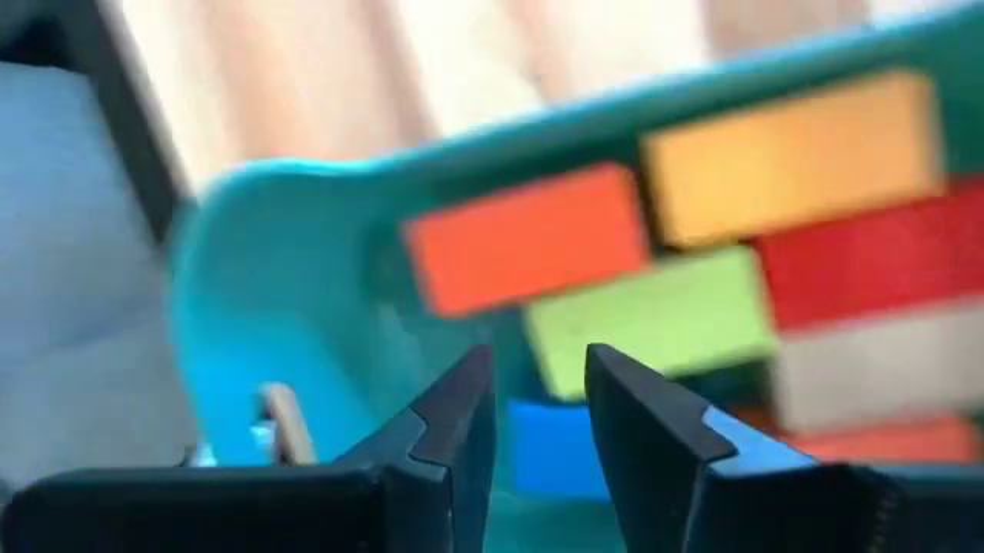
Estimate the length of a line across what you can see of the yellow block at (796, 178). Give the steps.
Real size ≈ 3.1 cm
Opposite edges: (778, 100), (807, 223)
Apparent size = √((807 − 778)² + (223 − 100)²) = 126 px
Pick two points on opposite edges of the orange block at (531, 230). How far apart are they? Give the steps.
Real size ≈ 2.8 cm
Opposite edges: (519, 186), (548, 291)
Apparent size = √((548 − 519)² + (291 − 186)²) = 109 px
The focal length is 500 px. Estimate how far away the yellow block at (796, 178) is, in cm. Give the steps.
Distance from the camera = focal length × real size ÷ apparent size = 500 × 3.1 ÷ 126 = 12.3 cm
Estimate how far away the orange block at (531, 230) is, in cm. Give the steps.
Distance from the camera = focal length × real size ÷ apparent size = 500 × 2.8 ÷ 109 = 12.8 cm
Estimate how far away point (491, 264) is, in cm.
13.2
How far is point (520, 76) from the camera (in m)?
0.16
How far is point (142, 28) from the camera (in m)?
0.17
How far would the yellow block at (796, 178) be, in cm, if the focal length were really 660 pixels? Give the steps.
Distance from the camera = focal length × real size ÷ apparent size = 660 × 3.1 ÷ 126 = 16.2 cm
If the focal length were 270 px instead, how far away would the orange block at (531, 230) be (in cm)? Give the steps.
Distance from the camera = focal length × real size ÷ apparent size = 270 × 2.8 ÷ 109 = 6.9 cm
